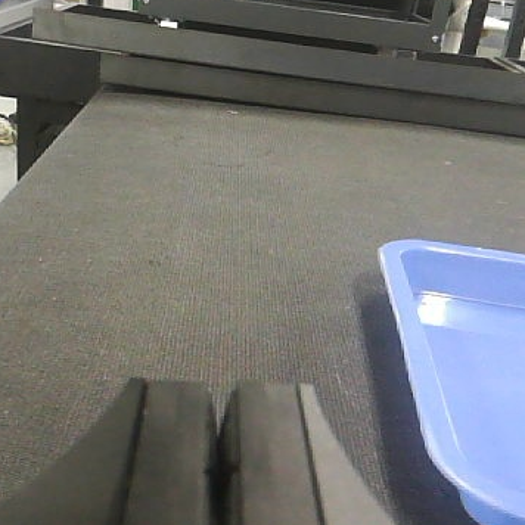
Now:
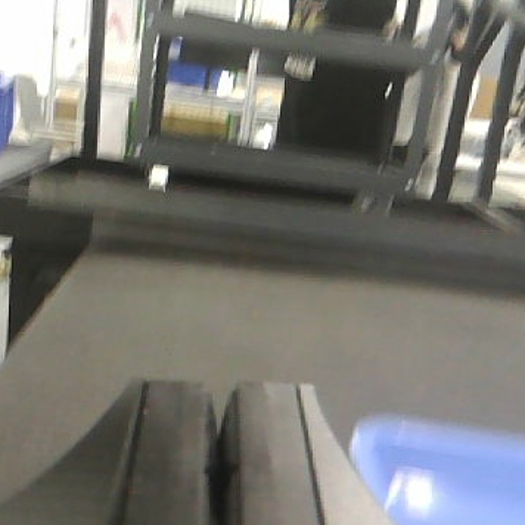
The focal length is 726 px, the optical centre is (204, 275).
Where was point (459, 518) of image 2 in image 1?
[484, 335]
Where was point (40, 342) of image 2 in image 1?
[52, 175]
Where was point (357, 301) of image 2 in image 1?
[379, 146]
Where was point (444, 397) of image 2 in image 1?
[469, 232]
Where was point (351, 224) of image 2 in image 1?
[375, 69]
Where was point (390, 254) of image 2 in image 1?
[414, 101]
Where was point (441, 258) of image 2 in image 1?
[468, 105]
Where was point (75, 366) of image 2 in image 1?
[90, 196]
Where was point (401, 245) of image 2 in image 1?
[427, 91]
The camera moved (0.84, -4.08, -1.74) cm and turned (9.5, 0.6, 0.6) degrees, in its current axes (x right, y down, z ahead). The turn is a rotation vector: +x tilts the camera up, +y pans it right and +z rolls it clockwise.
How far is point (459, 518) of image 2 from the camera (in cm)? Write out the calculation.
In image 1: (484, 335)
Lens distortion: small
With the camera's turn undone = (484, 335) rotated by (-9.5, -0.6, -0.6) degrees = (484, 456)
Disparity in y = 456 - 518 = -62 px
Pixels from centre = 456 - 275 = 181 px
Depth = (focal length · move down - pixels from centre · move ahead) / disparity = (726 · (-4.08) - 181 · (-1.74)) / (-62) = (-2962.08 - (-314.94)) / (-62) = -2647.14 / (-62) = 42.7 cm
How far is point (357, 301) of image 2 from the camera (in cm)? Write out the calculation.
In image 1: (379, 146)
Lens distortion: small
With the camera's turn undone = (379, 146) rotated by (-9.5, -0.6, -0.6) degrees = (368, 266)
Disparity in y = 266 - 301 = -35 px
Pixels from centre = 266 - 275 = -9 px
Depth = (focal length · move down - pixels from centre · move ahead) / disparity = (726 · (-4.08) - (-9) · (-1.74)) / (-35) = (-2962.08 - 15.66) / (-35) = -2977.74 / (-35) = 85.1 cm
